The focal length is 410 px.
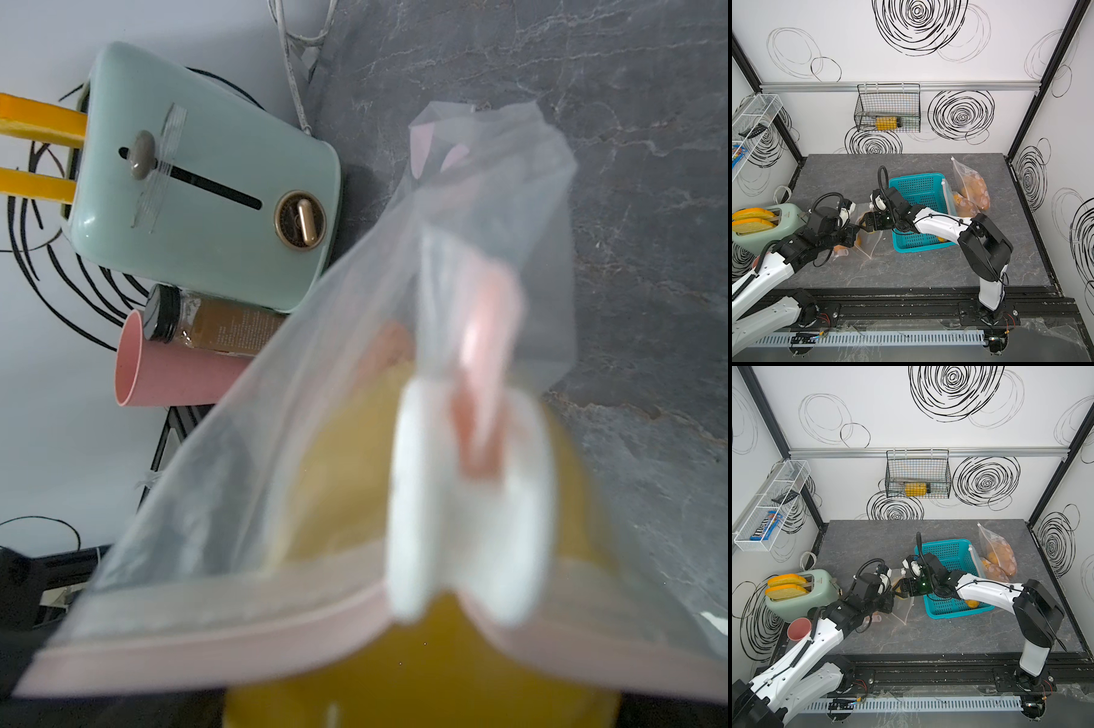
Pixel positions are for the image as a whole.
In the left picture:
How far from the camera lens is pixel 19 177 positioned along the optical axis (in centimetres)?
29.2

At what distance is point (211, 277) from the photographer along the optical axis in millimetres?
307

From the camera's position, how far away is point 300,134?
30.9cm

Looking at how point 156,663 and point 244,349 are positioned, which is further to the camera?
point 244,349

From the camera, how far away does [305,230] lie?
29.7 centimetres

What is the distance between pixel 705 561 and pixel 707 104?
0.567ft

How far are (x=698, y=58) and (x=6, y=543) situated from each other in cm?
81.2

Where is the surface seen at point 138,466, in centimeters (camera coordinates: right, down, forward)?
(-31.0, 13.5, 62.9)

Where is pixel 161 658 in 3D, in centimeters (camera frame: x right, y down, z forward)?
(-3.4, 4.7, 7.7)

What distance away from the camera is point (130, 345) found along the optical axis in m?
0.394

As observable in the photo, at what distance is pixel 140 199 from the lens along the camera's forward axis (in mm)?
255

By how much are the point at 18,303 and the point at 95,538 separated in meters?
0.350

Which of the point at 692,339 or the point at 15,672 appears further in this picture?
the point at 692,339

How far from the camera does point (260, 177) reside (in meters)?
0.283

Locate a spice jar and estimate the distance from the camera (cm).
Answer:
[211, 325], 34.9 cm

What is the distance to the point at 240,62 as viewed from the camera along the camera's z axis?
43.9 cm

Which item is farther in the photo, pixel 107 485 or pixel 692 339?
pixel 107 485

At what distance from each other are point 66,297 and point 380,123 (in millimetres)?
377
